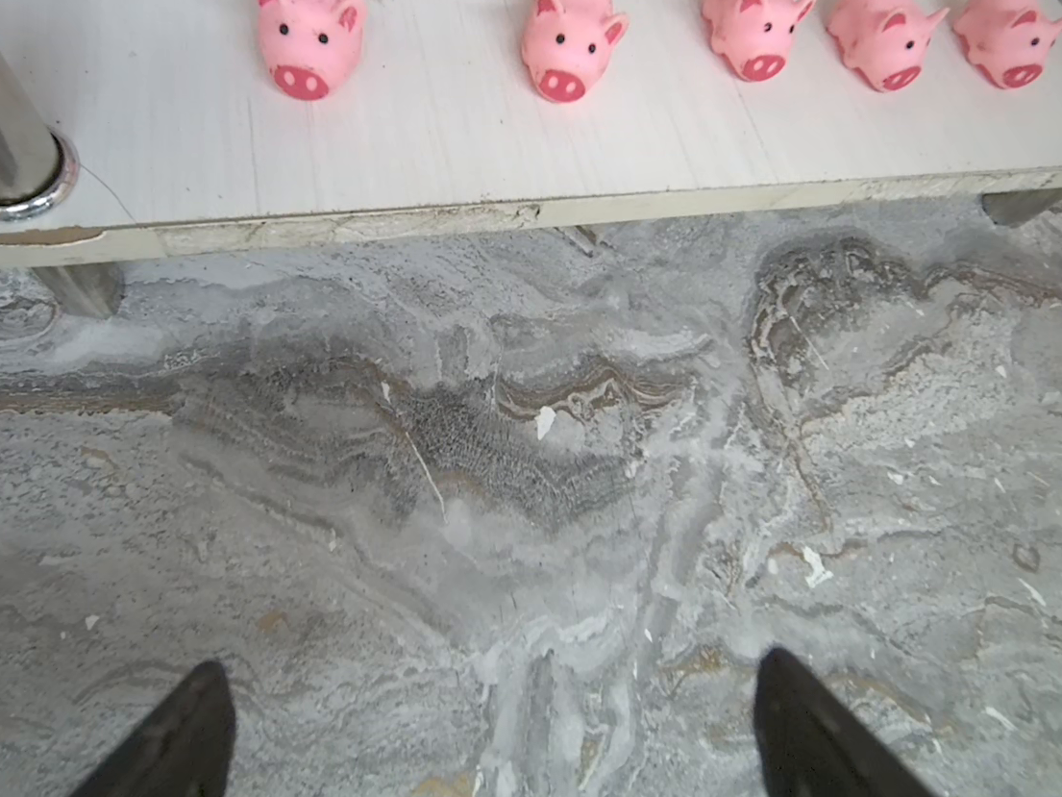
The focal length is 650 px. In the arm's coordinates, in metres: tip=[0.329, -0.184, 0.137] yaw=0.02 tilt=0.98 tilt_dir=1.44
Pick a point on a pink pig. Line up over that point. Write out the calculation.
Pink pig: pixel (310, 1)
Going straight down, the gripper lands at: (407, 687)
Error right in the image ≈ -0.049 m
Error up in the image ≈ 0.165 m
Image right, in the arm's axes = (cos(yaw), sin(yaw)) = (cos(0.02), sin(0.02)) = (1.000, 0.020)
Image up, in the arm's axes = (-sin(yaw), cos(yaw)) = (-0.020, 1.000)
Move = error right × image right + error up × image up = -0.049 × (1.000, 0.020) + 0.165 × (-0.020, 1.000) = (-0.052, 0.164) m
Target = tip + move = (0.329, -0.184) + (-0.052, 0.164) = (0.277, -0.020) m
Length of the move = √((-0.052)² + 0.164²) = 0.172 m
Lined up before moving (within 0.02 m)? 0.172 ≥ 0.02, so no
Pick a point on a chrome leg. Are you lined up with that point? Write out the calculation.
Chrome leg: pixel (86, 286)
Going straight down, the gripper lands at: (407, 687)
Error right in the image ≈ -0.115 m
Error up in the image ≈ 0.108 m
Image right, in the arm's axes = (cos(yaw), sin(yaw)) = (cos(0.02), sin(0.02)) = (1.000, 0.020)
Image up, in the arm's axes = (-sin(yaw), cos(yaw)) = (-0.020, 1.000)
Move = error right × image right + error up × image up = -0.115 × (1.000, 0.020) + 0.108 × (-0.020, 1.000) = (-0.117, 0.106) m
Target = tip + move = (0.329, -0.184) + (-0.117, 0.106) = (0.212, -0.078) m
Length of the move = √((-0.117)² + 0.106²) = 0.158 m
Lined up (within 0.02 m)? 0.158 ≥ 0.02, so no
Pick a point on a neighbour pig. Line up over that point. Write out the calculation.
Neighbour pig: pixel (1002, 29)
Going straight down, the gripper lands at: (407, 687)
Error right in the image ≈ 0.235 m
Error up in the image ≈ 0.236 m
Image right, in the arm's axes = (cos(yaw), sin(yaw)) = (cos(0.02), sin(0.02)) = (1.000, 0.020)
Image up, in the arm's axes = (-sin(yaw), cos(yaw)) = (-0.020, 1.000)
Move = error right × image right + error up × image up = 0.235 × (1.000, 0.020) + 0.236 × (-0.020, 1.000) = (0.230, 0.241) m
Target = tip + move = (0.329, -0.184) + (0.230, 0.241) = (0.559, 0.057) m
Length of the move = √(0.230² + 0.241²) = 0.333 m
Lined up before moving (within 0.02 m)? 0.333 ≥ 0.02, so no
